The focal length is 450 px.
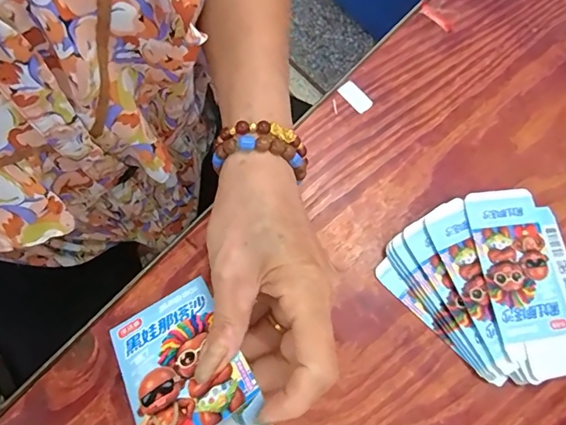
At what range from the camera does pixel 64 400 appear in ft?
1.129

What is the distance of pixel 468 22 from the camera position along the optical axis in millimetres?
452

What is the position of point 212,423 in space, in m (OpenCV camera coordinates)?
(-0.035, 0.104, 0.222)

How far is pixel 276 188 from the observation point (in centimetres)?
24.5

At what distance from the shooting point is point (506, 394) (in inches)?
14.56

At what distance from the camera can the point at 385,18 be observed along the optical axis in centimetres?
105.8

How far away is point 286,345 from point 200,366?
4.8cm

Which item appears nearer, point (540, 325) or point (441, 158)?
point (540, 325)

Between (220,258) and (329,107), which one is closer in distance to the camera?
(220,258)

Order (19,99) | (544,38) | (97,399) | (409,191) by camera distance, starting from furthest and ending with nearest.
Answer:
(544,38) > (409,191) > (97,399) > (19,99)

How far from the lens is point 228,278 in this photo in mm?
229

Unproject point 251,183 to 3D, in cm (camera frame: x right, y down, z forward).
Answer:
(-1.7, -1.5, 24.1)

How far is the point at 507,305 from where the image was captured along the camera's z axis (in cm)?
36.3

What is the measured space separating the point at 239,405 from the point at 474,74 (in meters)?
0.375

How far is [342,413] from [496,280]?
16.1 centimetres

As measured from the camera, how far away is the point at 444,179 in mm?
412

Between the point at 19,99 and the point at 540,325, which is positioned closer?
the point at 19,99

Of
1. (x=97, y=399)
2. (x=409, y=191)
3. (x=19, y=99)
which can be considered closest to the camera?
(x=19, y=99)

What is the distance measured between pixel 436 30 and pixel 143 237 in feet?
1.142

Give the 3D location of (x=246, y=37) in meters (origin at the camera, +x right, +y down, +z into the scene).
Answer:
(-0.023, -0.111, 0.286)

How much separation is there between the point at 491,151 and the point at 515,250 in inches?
3.77

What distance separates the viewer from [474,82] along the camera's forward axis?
44.1 centimetres

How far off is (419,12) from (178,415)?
0.419 metres
